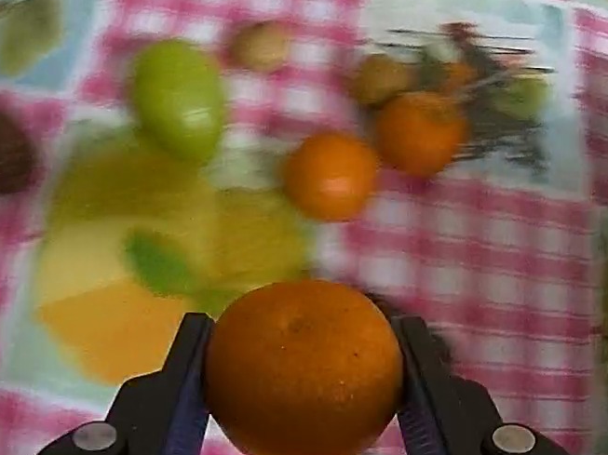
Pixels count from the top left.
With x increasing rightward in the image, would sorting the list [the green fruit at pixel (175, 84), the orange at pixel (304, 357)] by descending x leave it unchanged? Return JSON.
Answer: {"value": "no"}
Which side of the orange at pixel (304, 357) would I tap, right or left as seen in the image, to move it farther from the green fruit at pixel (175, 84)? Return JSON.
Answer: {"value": "left"}
